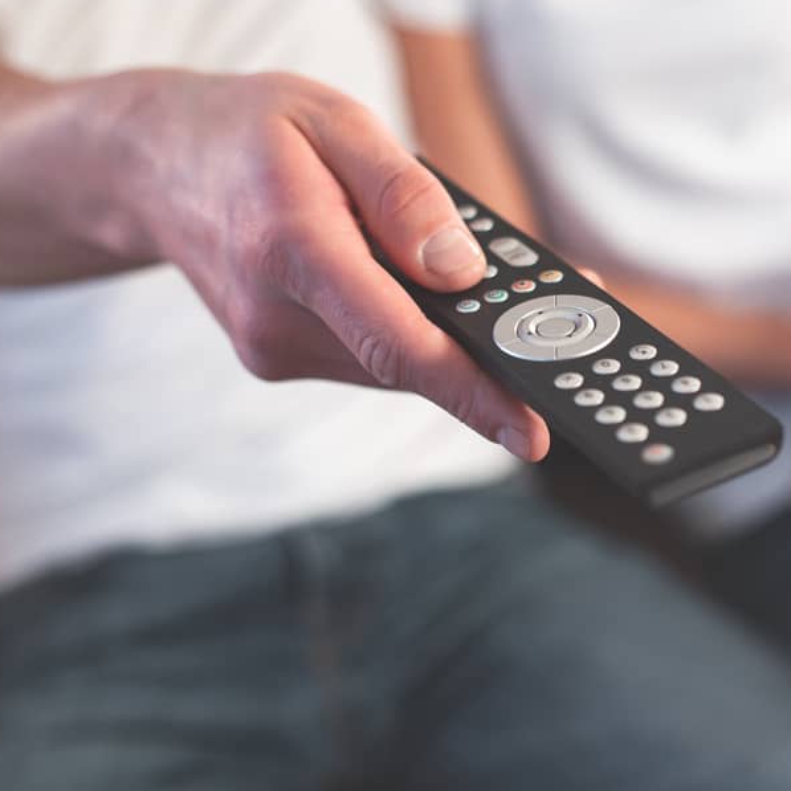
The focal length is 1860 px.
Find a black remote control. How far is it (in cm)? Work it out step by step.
Location: (596, 367)
Opposite edges: (382, 260), (743, 471)
Span in the image = sqrt((743 - 382)^2 + (471 - 260)^2) = 418 px
Physical span ≈ 12.5 cm
Depth = focal length * physical span / span in the image = 1860 * 12.5 / 418 = 55.6 cm
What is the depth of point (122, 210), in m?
0.64
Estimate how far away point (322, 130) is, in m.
0.60
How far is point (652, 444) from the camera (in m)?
0.53
